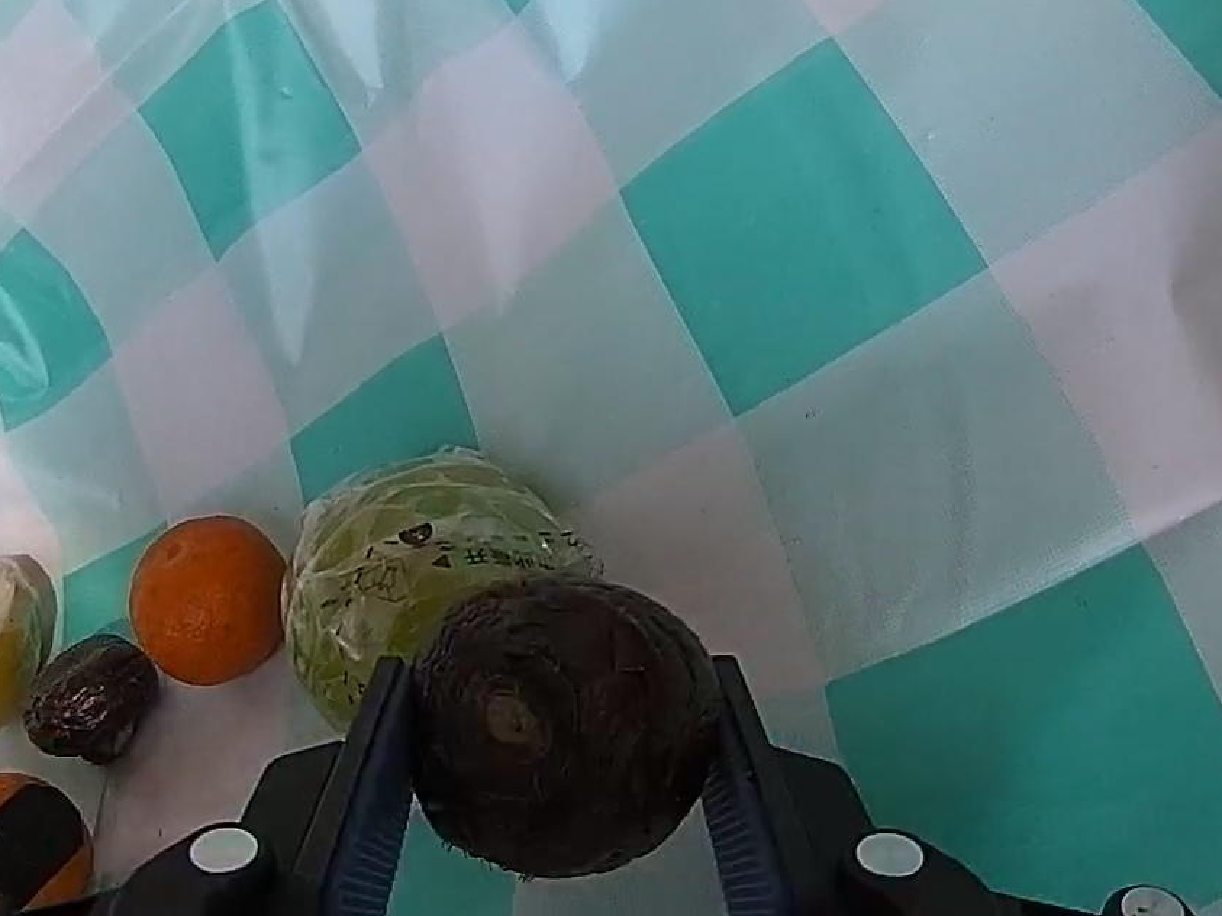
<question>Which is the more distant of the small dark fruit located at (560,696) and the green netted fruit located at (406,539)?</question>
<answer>the green netted fruit</answer>
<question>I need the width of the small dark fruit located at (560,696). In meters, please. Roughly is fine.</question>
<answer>~0.04 meters</answer>
